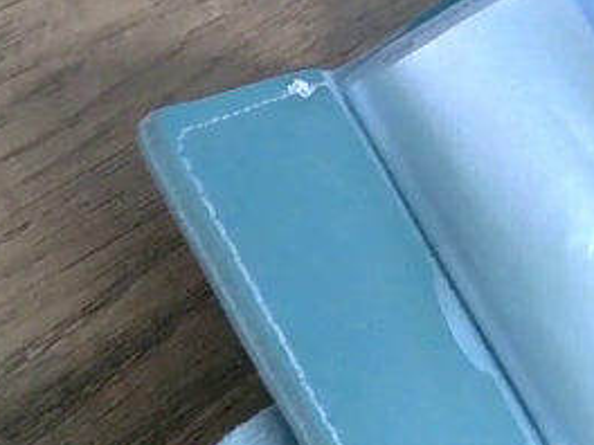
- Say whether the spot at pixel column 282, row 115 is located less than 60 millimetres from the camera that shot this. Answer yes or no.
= no
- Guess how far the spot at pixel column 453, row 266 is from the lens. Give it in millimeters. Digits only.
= 164
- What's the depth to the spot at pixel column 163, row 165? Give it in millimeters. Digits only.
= 110
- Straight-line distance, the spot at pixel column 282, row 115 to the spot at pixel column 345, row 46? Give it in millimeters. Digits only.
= 57
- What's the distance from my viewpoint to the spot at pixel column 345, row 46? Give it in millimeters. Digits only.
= 188
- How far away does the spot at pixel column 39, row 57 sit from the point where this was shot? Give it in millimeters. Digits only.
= 151
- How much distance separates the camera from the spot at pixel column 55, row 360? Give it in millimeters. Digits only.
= 135
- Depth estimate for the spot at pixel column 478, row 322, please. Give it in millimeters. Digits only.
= 163
